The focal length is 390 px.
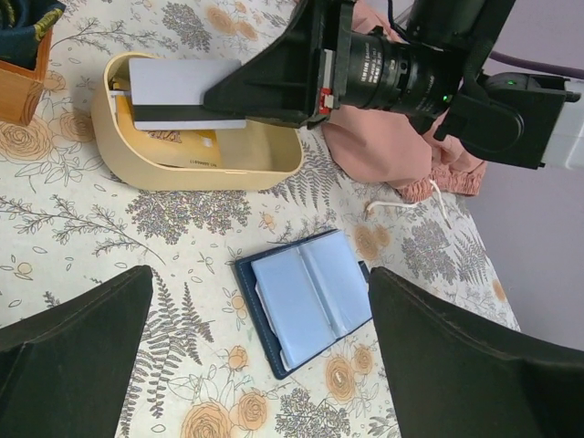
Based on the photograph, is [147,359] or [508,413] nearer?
[508,413]

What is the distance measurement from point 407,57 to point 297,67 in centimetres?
8.8

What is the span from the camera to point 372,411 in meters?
0.377

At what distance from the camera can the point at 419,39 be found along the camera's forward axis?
313mm

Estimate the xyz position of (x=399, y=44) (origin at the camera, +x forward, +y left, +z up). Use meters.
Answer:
(0.321, -0.086, 0.140)

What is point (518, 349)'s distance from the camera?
0.241 ft

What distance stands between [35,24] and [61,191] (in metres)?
0.102

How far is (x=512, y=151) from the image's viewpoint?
1.026 feet

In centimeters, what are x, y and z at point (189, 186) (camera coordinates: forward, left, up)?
(30.6, 8.1, 2.6)

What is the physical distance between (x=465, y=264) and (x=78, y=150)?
592 millimetres

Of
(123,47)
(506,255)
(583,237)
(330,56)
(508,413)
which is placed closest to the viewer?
(508,413)

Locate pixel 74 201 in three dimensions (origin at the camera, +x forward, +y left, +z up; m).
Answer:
(0.258, 0.149, 0.012)

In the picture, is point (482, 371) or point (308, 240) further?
point (308, 240)

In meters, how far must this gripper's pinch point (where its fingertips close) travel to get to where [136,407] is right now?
0.156

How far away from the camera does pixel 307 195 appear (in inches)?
17.20

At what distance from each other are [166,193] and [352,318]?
0.699ft

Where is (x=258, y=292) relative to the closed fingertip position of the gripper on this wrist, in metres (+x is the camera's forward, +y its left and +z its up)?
(0.179, 0.016, -0.041)

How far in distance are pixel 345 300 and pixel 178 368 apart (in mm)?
183

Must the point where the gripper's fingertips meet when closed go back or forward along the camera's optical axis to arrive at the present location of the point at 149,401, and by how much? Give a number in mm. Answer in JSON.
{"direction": "forward", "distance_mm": 94}

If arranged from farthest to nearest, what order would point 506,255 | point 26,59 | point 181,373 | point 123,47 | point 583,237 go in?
point 506,255 > point 583,237 > point 123,47 > point 181,373 > point 26,59

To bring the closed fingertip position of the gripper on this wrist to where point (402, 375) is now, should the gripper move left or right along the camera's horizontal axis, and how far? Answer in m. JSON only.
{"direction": "right", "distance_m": 0.044}

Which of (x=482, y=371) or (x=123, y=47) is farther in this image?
(x=123, y=47)

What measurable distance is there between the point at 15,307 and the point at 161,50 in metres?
0.267

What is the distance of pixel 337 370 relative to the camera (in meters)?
0.366

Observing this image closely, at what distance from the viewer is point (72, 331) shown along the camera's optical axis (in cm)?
8.4

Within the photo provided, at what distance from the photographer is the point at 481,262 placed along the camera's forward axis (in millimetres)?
703

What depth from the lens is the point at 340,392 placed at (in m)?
0.359
